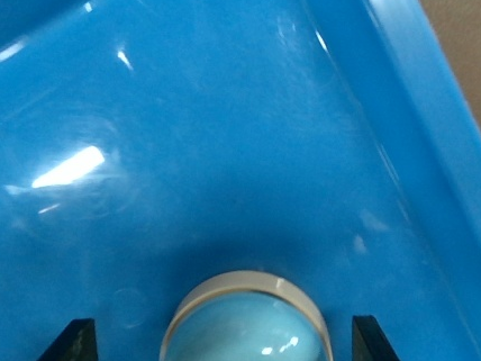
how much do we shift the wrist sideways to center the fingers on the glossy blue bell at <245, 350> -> Estimate: 8 millimetres to the right.
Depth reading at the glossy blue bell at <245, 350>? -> That's 137 millimetres.
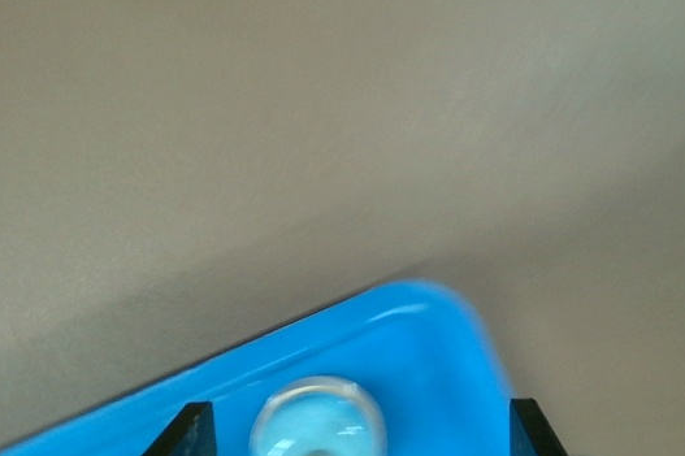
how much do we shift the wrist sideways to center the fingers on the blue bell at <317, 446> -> Estimate: 24 millimetres to the left.
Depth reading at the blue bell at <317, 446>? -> That's 231 millimetres.
